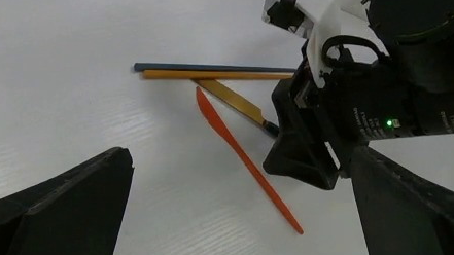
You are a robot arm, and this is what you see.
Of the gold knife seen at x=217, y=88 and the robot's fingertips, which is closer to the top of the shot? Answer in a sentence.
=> The gold knife seen at x=217, y=88 is closer to the top edge than the robot's fingertips.
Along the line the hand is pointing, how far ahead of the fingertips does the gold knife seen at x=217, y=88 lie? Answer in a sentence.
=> The forward offset of the gold knife seen at x=217, y=88 from the gripper's fingertips along the tool axis is 7.8 inches.
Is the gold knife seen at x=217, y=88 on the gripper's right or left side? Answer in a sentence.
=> In this image, the gold knife seen at x=217, y=88 sits on the gripper's left.
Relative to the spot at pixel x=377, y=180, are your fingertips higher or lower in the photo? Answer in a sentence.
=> The fingertips are higher in the photo.
